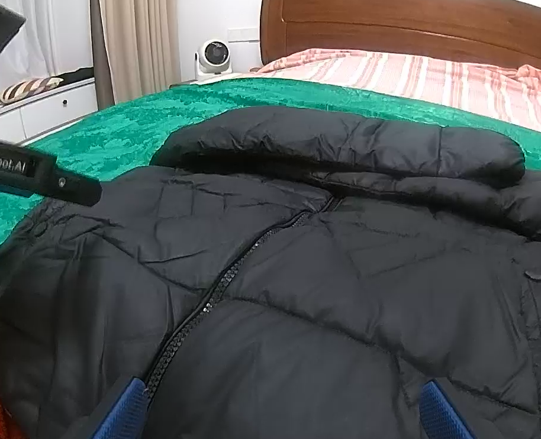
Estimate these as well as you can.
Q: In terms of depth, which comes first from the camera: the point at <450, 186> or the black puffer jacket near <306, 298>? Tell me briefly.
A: The black puffer jacket near <306, 298> is in front.
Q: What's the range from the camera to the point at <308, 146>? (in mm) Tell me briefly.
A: Its depth is about 379mm.
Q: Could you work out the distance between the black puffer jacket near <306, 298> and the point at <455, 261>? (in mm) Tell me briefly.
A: Roughly 98mm.
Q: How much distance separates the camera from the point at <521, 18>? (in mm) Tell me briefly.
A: 1285mm.
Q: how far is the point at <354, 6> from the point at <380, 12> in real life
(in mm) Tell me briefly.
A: roughly 142mm
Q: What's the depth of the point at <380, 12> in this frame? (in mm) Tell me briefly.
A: The point at <380, 12> sits about 1631mm away.
